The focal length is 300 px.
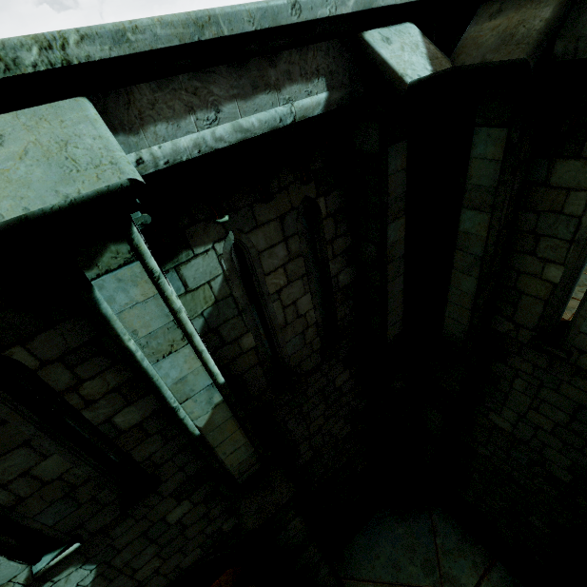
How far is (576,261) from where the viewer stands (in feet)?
11.6

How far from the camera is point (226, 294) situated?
341 centimetres

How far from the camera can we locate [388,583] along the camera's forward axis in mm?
7162

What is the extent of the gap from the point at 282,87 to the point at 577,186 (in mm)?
3232

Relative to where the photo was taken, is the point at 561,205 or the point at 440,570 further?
the point at 440,570

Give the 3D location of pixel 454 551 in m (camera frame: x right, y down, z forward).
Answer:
(3.91, 6.28, 7.38)

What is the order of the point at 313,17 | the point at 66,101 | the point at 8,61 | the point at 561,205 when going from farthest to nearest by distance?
the point at 561,205 → the point at 313,17 → the point at 66,101 → the point at 8,61

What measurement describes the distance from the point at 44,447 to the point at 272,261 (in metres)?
2.88

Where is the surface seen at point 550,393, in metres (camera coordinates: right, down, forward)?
(3.92, 1.53, 4.62)

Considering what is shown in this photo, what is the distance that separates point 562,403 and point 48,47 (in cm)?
677

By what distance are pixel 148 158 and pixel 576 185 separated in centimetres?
417

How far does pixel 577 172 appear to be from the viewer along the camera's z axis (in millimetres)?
3146

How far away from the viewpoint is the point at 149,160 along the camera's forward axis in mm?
2228

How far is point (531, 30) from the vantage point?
246cm

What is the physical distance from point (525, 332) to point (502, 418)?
204 cm

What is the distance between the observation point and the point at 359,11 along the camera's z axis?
2.61 meters

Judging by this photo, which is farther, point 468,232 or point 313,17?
point 468,232

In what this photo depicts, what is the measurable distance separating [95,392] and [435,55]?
180 inches

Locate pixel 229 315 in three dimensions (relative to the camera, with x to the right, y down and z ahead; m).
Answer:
(-0.75, 0.26, 3.55)

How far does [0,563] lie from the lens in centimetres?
311

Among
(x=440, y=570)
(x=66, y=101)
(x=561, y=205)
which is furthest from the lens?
(x=440, y=570)

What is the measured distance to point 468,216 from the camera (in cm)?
383

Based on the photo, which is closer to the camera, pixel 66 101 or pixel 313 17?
pixel 66 101
